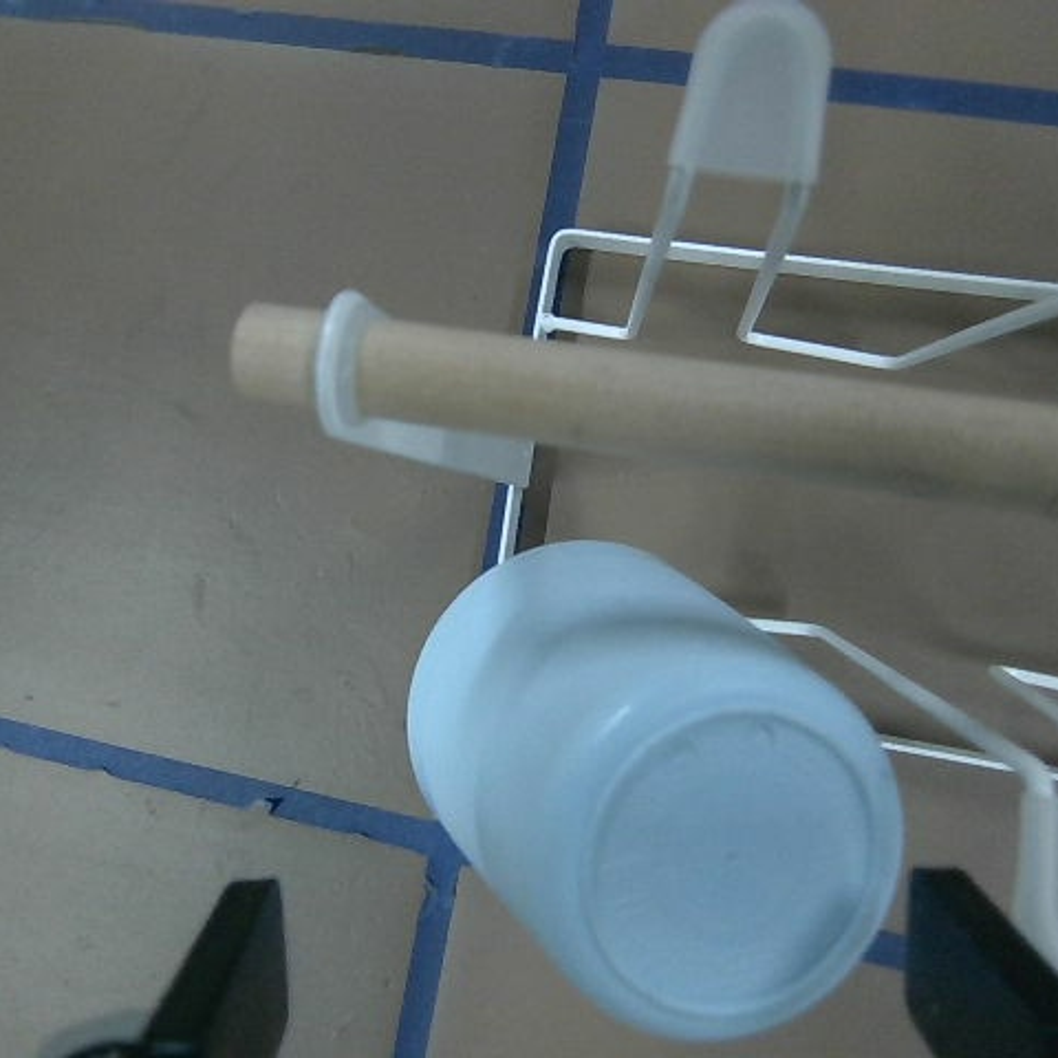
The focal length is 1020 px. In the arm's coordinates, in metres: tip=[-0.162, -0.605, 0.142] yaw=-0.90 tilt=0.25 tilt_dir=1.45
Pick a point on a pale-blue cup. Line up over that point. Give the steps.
Pale-blue cup: pixel (653, 792)
Spot straight below the gripper: (591, 905)
Gap right in the image ~ 0.011 m
Gap up in the image ~ 0.021 m
Image right, in the arm's axes = (cos(yaw), sin(yaw)) = (cos(-0.90), sin(-0.90)) = (0.622, -0.783)
Image up, in the arm's axes = (-sin(yaw), cos(yaw)) = (0.783, 0.622)
Move = gap right * image right + gap up * image up = 0.011 * (0.622, -0.783) + 0.021 * (0.783, 0.622) = (0.023, 0.004) m
New position = tip + move = (-0.162, -0.605) + (0.023, 0.004) = (-0.139, -0.601) m
Length of the move = sqrt(0.023**2 + 0.004**2) = 0.023 m
Lined up to begin with (within 0.02 m)? 0.023 >= 0.02, so no
